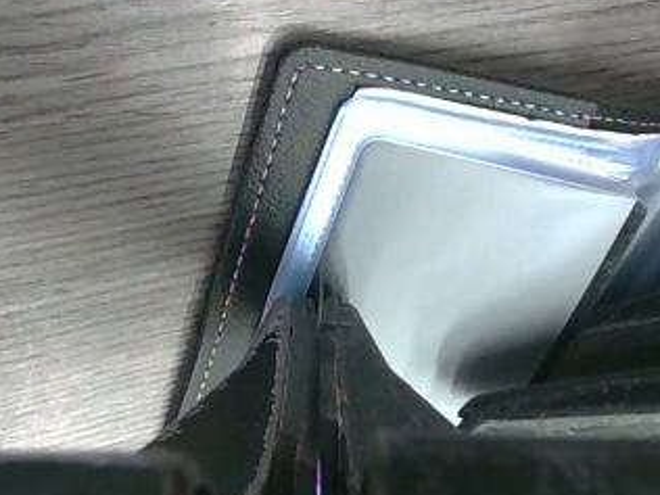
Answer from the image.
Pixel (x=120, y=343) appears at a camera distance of 14.4 cm.
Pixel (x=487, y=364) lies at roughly 17.2 cm from the camera.
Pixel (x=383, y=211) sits 14.2 cm from the camera.
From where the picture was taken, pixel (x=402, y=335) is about 16.0 cm away.
